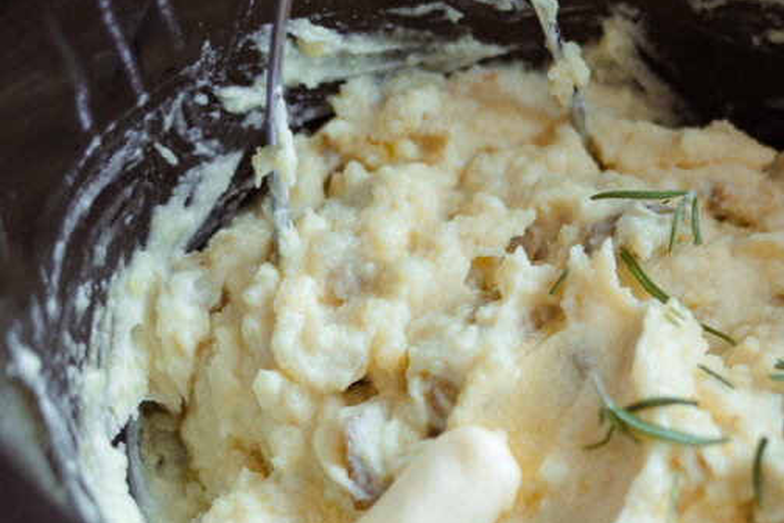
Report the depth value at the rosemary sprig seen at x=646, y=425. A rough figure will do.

16 inches

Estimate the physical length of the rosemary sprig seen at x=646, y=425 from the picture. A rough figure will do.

1 inch

